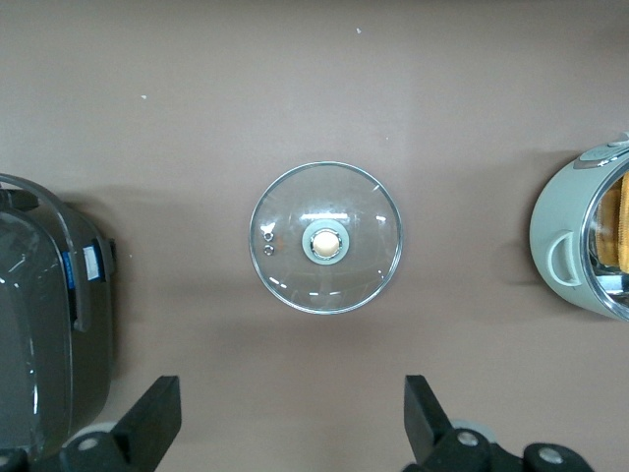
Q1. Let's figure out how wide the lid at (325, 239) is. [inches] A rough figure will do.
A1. About 9 inches across.

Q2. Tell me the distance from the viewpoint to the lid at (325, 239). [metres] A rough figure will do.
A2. 0.55 metres from the camera.

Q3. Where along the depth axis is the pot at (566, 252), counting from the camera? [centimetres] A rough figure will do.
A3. About 49 centimetres.

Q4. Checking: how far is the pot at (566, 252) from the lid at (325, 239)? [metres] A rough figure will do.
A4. Roughly 0.32 metres.

